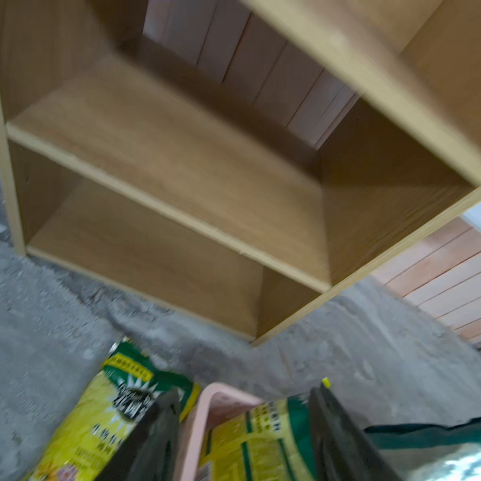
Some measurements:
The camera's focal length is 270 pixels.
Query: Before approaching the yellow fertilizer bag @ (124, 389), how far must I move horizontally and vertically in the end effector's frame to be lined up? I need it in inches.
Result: Left: 5 inches / down: 6 inches
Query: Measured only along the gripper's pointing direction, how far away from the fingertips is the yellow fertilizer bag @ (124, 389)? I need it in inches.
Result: 5 inches
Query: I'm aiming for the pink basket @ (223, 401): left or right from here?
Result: Left
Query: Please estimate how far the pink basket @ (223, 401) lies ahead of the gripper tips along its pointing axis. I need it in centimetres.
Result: 12 centimetres
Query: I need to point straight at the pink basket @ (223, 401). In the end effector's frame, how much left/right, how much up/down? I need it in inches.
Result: Left: 1 inch / down: 7 inches
